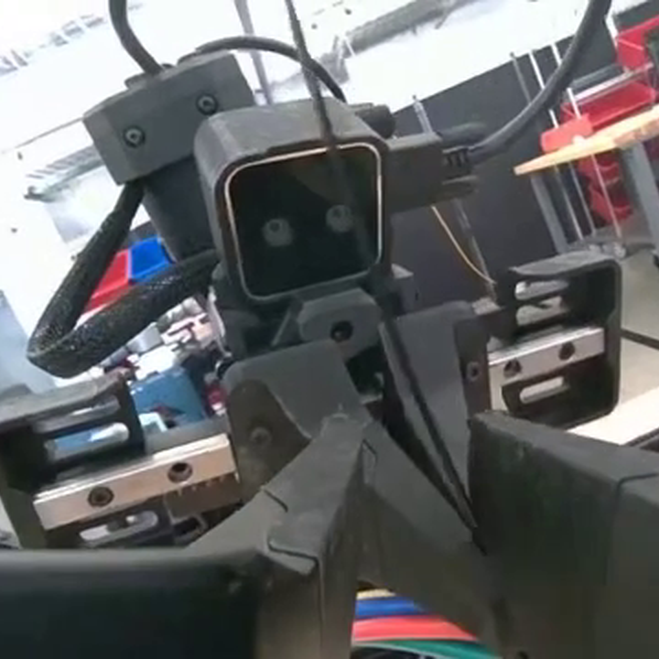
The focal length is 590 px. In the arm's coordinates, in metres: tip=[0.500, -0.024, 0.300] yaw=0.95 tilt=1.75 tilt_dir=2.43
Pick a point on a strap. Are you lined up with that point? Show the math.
Strap: at (429, 431)
Where the gripper would land, going straight down: (457, 527)
Error right in the image ~ 0.001 m
Error up in the image ~ 0.026 m
Image right, in the arm's axes = (cos(yaw), sin(yaw)) = (cos(0.95), sin(0.95)) = (0.582, 0.813)
Image up, in the arm's axes = (-sin(yaw), cos(yaw)) = (-0.813, 0.582)
Move = error right * image right + error up * image up = 0.001 * (0.582, 0.813) + 0.026 * (-0.813, 0.582) = (-0.021, 0.016) m
Goal = tip + move = (0.500, -0.024) + (-0.021, 0.016) = (0.479, -0.008) m
Distance to move = sqrt((-0.021)**2 + 0.016**2) = 0.026 m
Lined up (within 0.02 m)? 0.026 >= 0.02, so no
